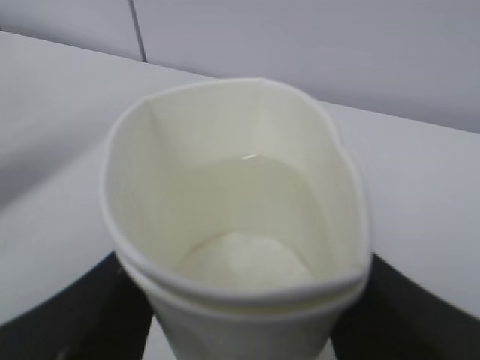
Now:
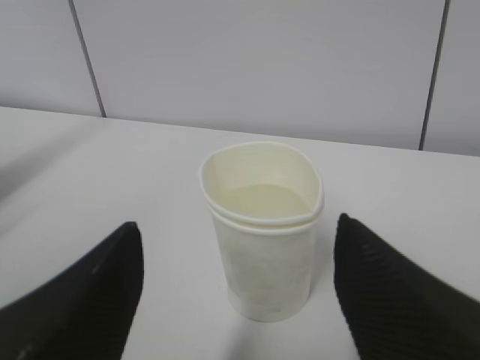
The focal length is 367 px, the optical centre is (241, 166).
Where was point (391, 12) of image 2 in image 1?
out of view
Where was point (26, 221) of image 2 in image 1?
[35, 195]
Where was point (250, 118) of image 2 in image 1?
[324, 81]
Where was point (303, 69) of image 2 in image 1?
[413, 19]
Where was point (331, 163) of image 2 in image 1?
[437, 161]
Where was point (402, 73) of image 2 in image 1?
out of view
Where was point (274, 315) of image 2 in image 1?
out of view
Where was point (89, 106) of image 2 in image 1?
[129, 46]
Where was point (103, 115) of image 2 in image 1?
[144, 60]
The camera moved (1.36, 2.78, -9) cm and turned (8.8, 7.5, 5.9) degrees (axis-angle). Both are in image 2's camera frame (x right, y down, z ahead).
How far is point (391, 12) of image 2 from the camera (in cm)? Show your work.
Match in image 1: out of view, so can't triangulate
Depth by eye ≈ 32.6 cm
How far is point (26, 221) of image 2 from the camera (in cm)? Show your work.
Match in image 1: (35, 195)
Lens distortion: small
Without the rotation = (35, 195) rotated by (-8.8, -7.5, -5.9) degrees = (-34, 285)
Disparity in y = 285 − 221 = 64 px
Pixels from centre = 285 − 166 = 119 px
Depth = (focal length × move down − pixels from centre × move ahead) / disparity = (367 × 2.78 − 119 × (-9)) / 64 = (1020.26 − (-1071)) / 64 = 2091.26 / 64 = 32.7 cm
